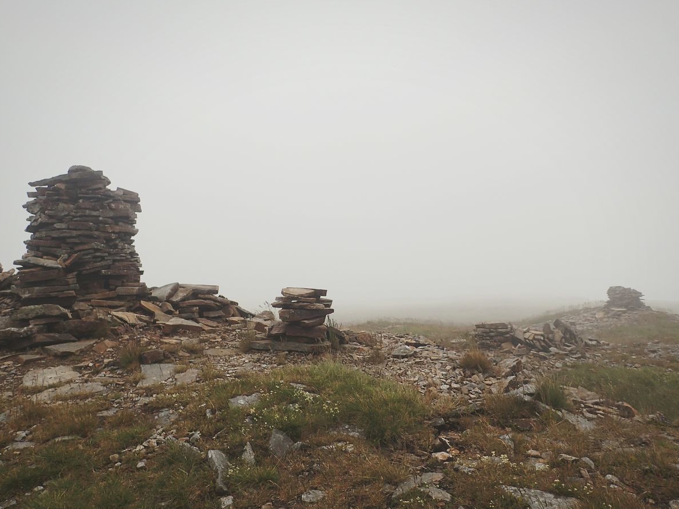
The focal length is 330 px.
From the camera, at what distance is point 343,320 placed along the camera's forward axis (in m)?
38.8

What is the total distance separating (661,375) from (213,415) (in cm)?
1473

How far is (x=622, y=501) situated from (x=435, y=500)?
207 cm

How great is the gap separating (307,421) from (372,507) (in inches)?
77.1

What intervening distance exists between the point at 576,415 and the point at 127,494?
7.92m

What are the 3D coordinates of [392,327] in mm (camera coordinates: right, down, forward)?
(4139, 5680, 24800)

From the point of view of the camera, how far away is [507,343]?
16.0 metres

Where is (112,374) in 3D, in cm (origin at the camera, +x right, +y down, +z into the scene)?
(-603, 324, 876)

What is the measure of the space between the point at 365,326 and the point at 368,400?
775 inches

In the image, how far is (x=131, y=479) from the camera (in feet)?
15.3

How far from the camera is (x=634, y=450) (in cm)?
491

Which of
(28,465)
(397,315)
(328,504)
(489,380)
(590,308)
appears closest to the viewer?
(328,504)

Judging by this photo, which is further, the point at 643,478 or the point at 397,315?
the point at 397,315

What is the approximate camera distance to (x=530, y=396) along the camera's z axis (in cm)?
668

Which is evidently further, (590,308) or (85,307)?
(590,308)

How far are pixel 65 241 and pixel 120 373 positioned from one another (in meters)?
8.43

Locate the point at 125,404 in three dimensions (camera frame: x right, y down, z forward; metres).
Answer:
(-4.55, 3.22, 6.98)

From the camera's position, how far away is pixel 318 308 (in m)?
11.4

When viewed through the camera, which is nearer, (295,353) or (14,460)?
(14,460)

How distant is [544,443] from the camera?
5.10 meters

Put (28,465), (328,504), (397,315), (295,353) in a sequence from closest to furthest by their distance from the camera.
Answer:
(328,504) < (28,465) < (295,353) < (397,315)

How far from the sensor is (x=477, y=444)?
210 inches

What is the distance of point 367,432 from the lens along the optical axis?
18.6 feet
